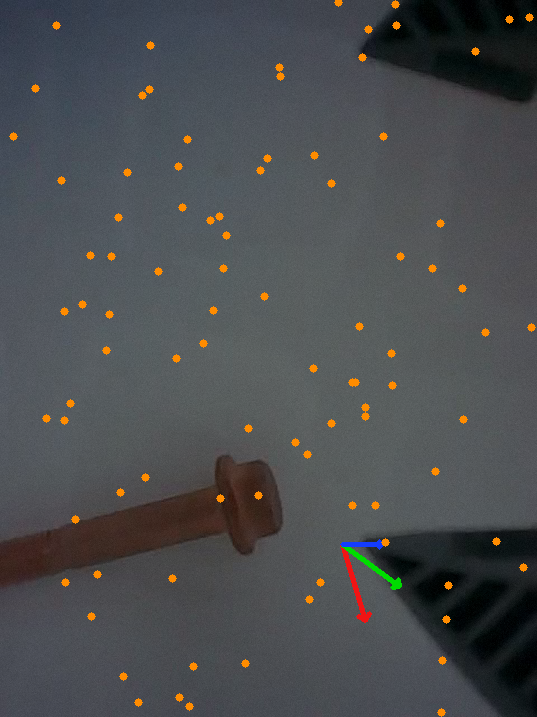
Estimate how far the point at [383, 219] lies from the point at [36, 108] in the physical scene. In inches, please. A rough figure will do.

Around 6 in, point to point.

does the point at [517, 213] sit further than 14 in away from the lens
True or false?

false

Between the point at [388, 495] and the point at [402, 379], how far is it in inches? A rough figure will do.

I'd say 2 in.

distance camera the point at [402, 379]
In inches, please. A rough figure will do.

Somewhere near 9 in.

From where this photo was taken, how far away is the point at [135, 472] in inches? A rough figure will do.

It's about 9 in away.

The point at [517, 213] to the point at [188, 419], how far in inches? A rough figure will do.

Around 7 in, point to point.

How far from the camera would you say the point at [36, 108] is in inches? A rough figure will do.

About 9 in from the camera.

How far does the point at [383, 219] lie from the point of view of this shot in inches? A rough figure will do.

Around 9 in.

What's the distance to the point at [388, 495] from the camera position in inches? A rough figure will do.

It's about 9 in away.

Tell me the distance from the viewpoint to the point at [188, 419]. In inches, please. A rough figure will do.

About 9 in.

